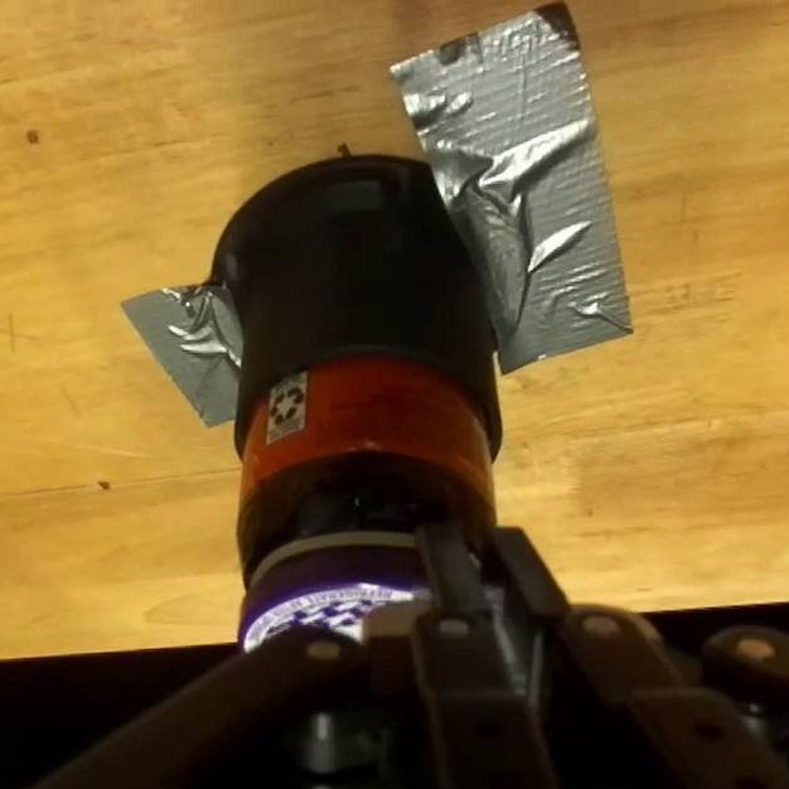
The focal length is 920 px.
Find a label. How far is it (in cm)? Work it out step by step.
Location: (359, 405)
Edge pixels: (250, 428), (484, 430)
Size in pixels = sqrt((484 - 250)**2 + (430 - 428)**2) = 234 px
Actual size ~ 6.3 cm
Depth = focal length * actual size / size in pixels = 920 * 6.3 / 234 = 24.8 cm
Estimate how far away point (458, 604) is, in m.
0.136
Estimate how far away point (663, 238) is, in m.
0.298
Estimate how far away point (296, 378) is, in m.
0.244
